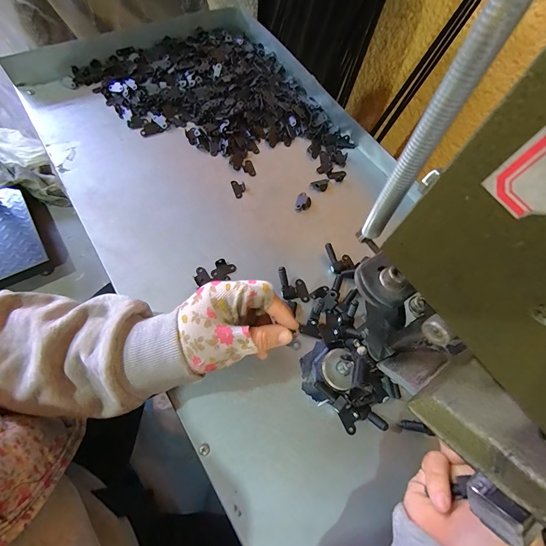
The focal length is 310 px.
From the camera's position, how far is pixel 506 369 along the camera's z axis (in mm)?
97

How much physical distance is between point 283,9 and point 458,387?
106.7 cm

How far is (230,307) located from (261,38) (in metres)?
0.526

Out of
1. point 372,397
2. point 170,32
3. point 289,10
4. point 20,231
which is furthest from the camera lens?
point 20,231

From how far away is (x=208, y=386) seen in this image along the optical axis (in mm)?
308

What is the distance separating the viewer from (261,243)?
1.252 feet

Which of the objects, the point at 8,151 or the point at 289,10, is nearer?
the point at 289,10

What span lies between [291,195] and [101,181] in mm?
250

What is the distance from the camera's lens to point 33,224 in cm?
119.7

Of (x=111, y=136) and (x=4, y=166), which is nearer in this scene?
(x=111, y=136)

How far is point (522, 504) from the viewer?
0.115 meters

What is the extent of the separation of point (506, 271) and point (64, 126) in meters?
0.547

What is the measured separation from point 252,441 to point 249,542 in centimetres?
7.4

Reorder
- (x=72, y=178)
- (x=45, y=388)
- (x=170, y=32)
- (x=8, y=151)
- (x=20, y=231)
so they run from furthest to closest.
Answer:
1. (x=8, y=151)
2. (x=20, y=231)
3. (x=170, y=32)
4. (x=72, y=178)
5. (x=45, y=388)

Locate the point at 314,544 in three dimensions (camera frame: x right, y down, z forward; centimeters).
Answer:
(3.5, 22.8, 26.1)

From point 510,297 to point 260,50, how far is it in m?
0.603

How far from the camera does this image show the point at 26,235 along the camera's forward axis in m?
1.113

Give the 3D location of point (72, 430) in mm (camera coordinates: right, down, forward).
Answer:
(-190, 149, 296)

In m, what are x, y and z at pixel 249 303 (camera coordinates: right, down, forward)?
(-0.020, 0.026, 0.260)

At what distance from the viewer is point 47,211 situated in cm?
124.6

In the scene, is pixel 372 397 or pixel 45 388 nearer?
pixel 45 388

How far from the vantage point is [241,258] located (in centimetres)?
37.1

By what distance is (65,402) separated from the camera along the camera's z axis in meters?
0.254
